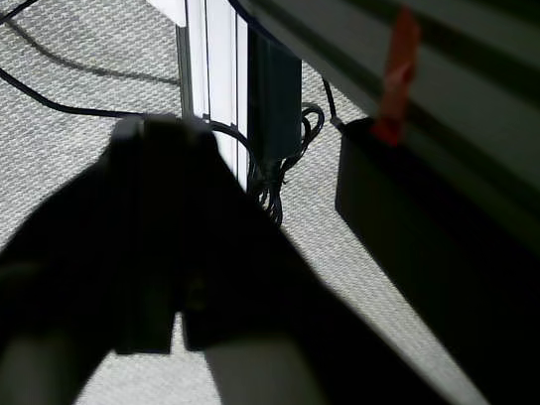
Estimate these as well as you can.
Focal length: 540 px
the surface at 419,141 camera distance (cm):
21.7
depth of the surface at 417,36 (cm):
21.0
range to the surface at 73,17 (cm):
50.7
dist the surface at 234,62 to the surface at 112,89 (cm):
14.6
the surface at 517,140 depth from viewpoint (cm):
17.9
